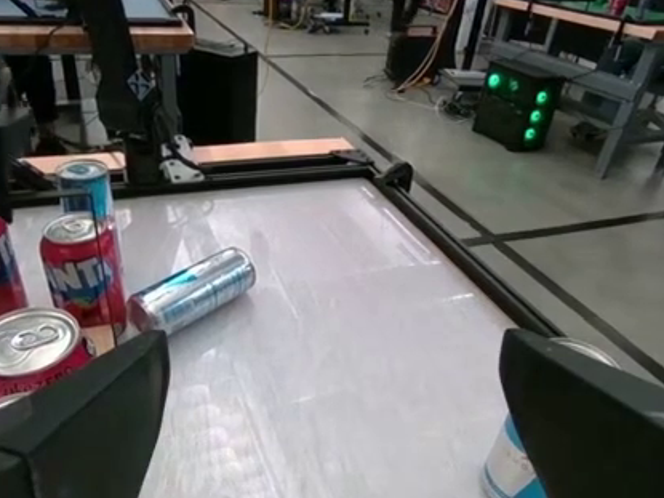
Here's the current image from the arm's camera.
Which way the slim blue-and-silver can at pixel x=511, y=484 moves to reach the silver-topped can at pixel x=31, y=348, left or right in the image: left.
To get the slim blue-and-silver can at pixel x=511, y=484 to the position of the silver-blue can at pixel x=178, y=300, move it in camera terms 26.8 centimeters to the left, 12.7 centimeters up and 12.9 centimeters forward.
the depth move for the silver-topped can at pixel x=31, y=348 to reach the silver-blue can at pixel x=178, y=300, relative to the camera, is farther
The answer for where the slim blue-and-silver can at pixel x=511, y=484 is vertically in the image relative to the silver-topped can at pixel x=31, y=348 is down.
